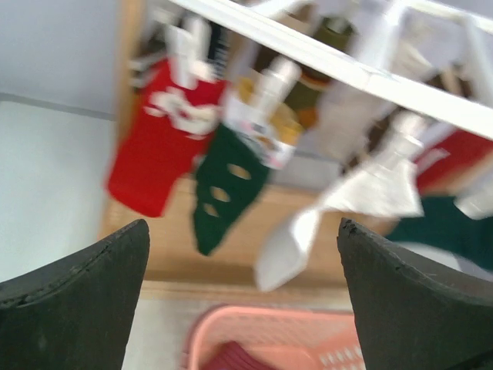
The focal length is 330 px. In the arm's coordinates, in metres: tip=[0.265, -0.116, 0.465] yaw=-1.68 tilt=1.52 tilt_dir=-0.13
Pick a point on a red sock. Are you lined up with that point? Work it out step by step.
Red sock: at (156, 147)
Spot straight below the gripper: (145, 369)
Error right in the image ≈ -0.046 m (measured in the arm's xy plane; from this camera angle, the point appears right of the landing spot)
Error up in the image ≈ 0.147 m
Image right, in the arm's axes = (cos(yaw), sin(yaw)) = (cos(-1.68), sin(-1.68)) = (-0.109, -0.994)
Image up, in the arm's axes = (-sin(yaw), cos(yaw)) = (0.994, -0.109)
Move = error right × image right + error up × image up = -0.046 × (-0.109, -0.994) + 0.147 × (0.994, -0.109) = (0.151, 0.030) m
New position = tip + move = (0.265, -0.116) + (0.151, 0.030) = (0.416, -0.086) m
Length of the move = √(0.151² + 0.030²) = 0.154 m
Lined up (within 0.02 m)? 0.154 ≥ 0.02, so no
